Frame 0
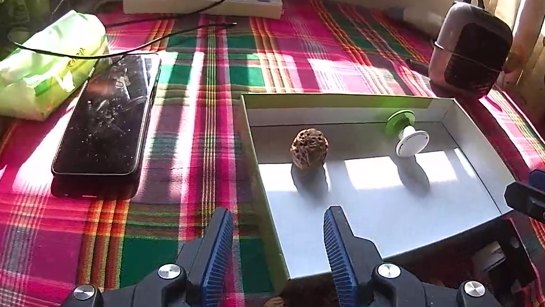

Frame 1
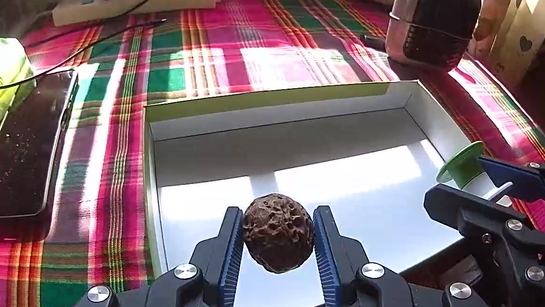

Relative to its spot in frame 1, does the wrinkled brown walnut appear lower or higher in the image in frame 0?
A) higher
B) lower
A)
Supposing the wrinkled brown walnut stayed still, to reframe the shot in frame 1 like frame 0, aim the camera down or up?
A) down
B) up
A)
